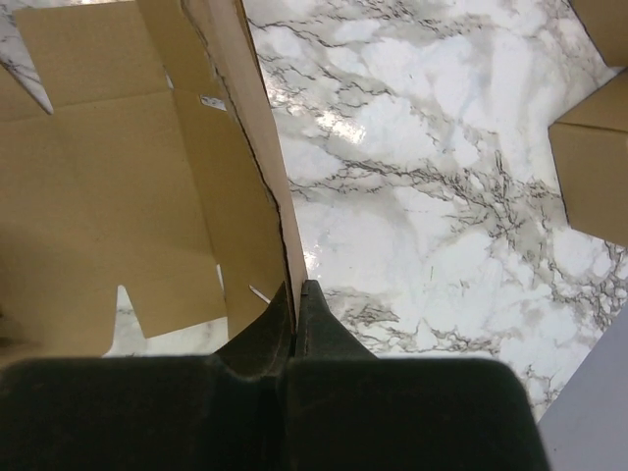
The spot at pixel <336, 170> has a depth from the camera of 0.252 m.
Measured from the camera, the spot at pixel <494, 18> is 0.249 m away.
Ranking the spot at pixel <505, 345> and the spot at pixel <16, 161> by depth, the farther comes out as the spot at pixel <505, 345>.
The camera is separated from the spot at pixel <420, 105> by 0.255 m.
By my estimate, the spot at pixel <505, 167> is 0.301 m from the camera.
The scene depth at the spot at pixel <175, 74> is 0.192 m.
